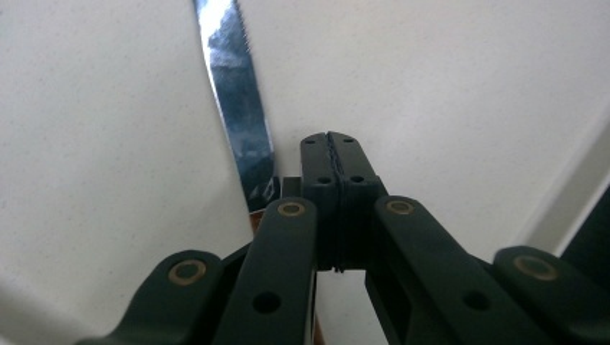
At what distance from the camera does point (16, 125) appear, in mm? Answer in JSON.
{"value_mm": 101}

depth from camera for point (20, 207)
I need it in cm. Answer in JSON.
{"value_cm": 10.2}

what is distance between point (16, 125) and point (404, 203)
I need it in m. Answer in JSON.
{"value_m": 0.123}

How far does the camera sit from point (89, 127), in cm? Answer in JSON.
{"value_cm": 10.5}

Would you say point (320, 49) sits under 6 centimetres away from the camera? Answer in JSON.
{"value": false}

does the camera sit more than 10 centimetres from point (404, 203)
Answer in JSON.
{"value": false}

